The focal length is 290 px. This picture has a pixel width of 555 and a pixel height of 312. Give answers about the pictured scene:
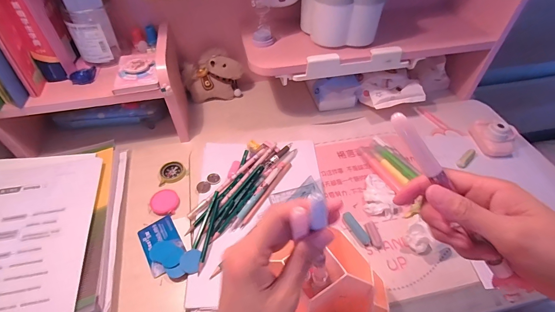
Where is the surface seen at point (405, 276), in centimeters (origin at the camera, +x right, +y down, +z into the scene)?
(18.0, 16.8, 41.2)

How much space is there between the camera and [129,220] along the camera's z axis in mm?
467

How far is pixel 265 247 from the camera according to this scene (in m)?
0.20

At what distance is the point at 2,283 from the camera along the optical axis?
1.161ft

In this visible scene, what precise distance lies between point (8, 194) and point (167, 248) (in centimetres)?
25.0

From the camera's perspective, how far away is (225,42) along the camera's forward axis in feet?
2.13

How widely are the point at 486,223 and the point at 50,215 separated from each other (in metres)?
0.52

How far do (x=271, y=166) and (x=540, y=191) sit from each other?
48.7 cm

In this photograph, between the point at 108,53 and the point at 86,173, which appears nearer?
the point at 86,173

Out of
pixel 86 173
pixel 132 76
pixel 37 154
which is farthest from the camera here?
pixel 37 154

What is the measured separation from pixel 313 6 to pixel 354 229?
0.39m

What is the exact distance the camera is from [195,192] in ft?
1.66

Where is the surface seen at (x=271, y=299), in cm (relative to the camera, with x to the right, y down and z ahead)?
(-0.4, 9.6, 19.5)

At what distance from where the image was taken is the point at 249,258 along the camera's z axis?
19.3 cm

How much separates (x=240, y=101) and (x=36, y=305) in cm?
49.6

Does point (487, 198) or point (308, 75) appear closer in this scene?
point (487, 198)

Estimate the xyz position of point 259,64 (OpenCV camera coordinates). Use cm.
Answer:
(-3.3, -16.8, 53.7)

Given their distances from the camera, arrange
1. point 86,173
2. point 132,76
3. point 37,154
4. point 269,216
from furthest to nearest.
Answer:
point 37,154, point 132,76, point 86,173, point 269,216

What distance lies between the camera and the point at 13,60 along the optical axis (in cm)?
43.8

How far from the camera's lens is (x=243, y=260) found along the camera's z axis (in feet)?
0.63

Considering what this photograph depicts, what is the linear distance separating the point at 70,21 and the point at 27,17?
0.07 meters

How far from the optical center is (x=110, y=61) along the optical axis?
54.7cm
